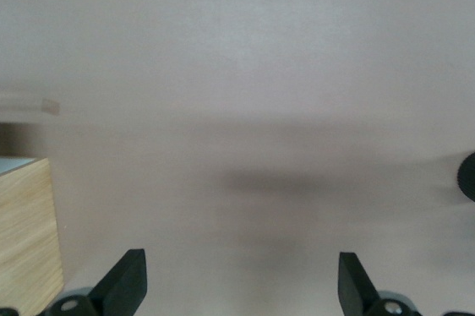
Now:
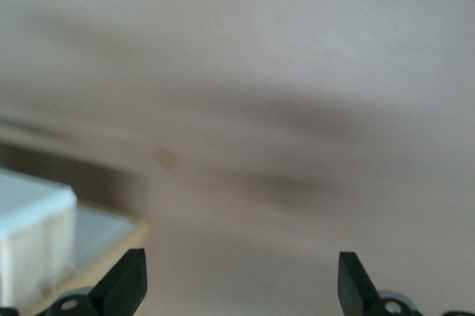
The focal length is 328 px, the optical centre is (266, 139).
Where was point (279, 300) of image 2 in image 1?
[154, 194]
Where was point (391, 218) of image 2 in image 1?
[210, 115]
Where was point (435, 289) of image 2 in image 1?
[251, 158]
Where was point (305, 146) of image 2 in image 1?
[143, 77]
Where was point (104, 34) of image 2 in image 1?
out of view
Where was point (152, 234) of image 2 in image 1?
[52, 167]
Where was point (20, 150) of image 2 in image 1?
out of view
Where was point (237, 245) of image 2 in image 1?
[115, 160]
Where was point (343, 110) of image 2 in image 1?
[161, 48]
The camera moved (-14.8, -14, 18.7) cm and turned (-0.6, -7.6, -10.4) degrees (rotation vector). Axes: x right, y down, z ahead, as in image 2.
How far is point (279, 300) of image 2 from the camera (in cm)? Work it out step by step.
Match in image 1: (154, 194)
Lens distortion: small
With the camera's turn undone = (154, 194) rotated by (0.6, 7.6, 10.4) degrees = (193, 172)
Disparity in y = 172 - 300 = -128 px
Pixels from centre = 172 - 139 = 33 px
Depth = (focal length · move down - pixels from centre · move ahead) / disparity = (328 · (-14) - 33 · 18.7) / (-128) = (-4592 - 617.1) / (-128) = -5209.1 / (-128) = 40.7 cm
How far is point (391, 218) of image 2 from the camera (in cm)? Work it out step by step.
Match in image 1: (210, 115)
Lens distortion: small
With the camera's turn undone = (210, 115) rotated by (0.6, 7.6, 10.4) degrees = (259, 106)
Disparity in x = 259 - 391 = -132 px
Pixels from centre = 259 - 266 = -7 px
Depth = (focal length · move right - pixels from centre · move ahead) / disparity = (328 · (-14.8) - (-7) · 18.7) / (-132) = (-4854.4 - (-130.9)) / (-132) = -4723.5 / (-132) = 35.8 cm
